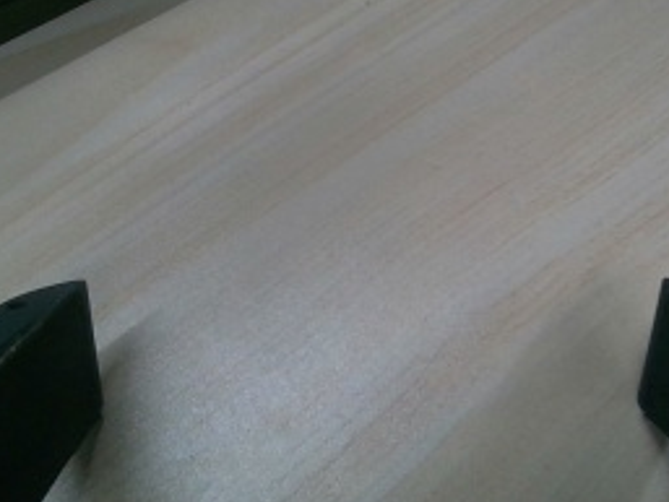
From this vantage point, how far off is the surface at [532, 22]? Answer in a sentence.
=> The surface at [532, 22] has a depth from the camera of 16.4 centimeters.
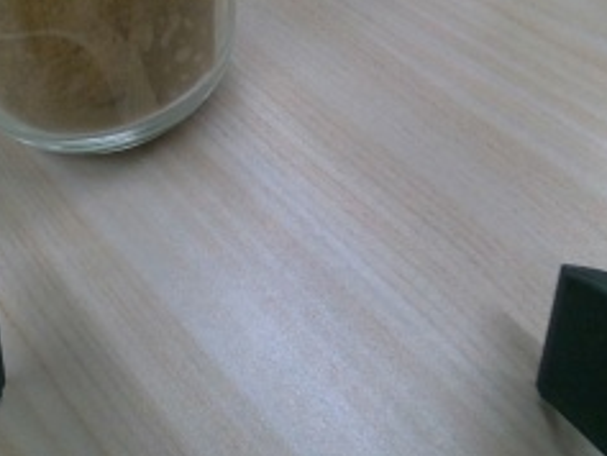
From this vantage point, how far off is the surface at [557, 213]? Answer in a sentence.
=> The surface at [557, 213] has a depth from the camera of 14.0 centimeters.
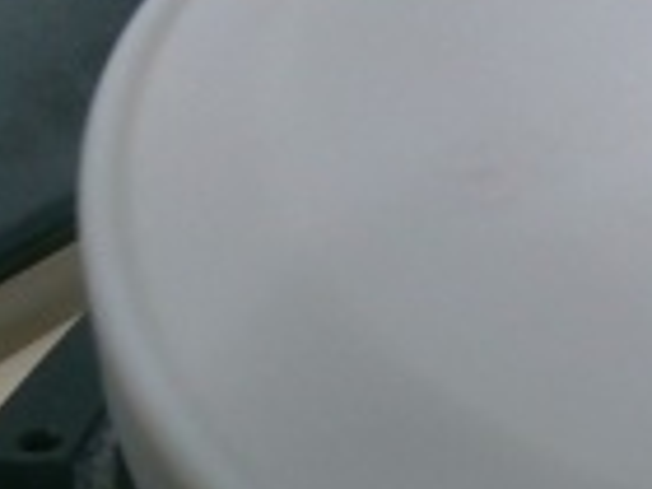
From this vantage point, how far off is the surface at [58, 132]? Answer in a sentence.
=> The surface at [58, 132] has a depth from the camera of 22.7 centimeters.
